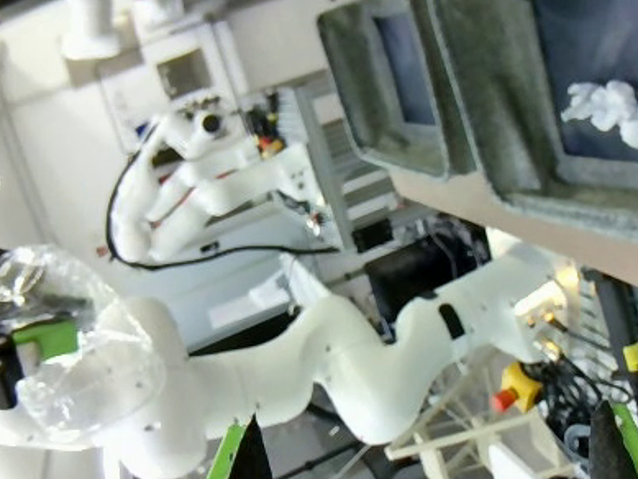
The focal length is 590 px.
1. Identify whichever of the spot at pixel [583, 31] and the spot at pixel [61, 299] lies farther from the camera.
the spot at pixel [583, 31]
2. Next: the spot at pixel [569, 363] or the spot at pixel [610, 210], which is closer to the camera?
the spot at pixel [610, 210]
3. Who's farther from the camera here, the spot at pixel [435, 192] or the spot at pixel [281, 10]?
the spot at pixel [281, 10]
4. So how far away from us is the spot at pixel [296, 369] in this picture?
~81.7cm
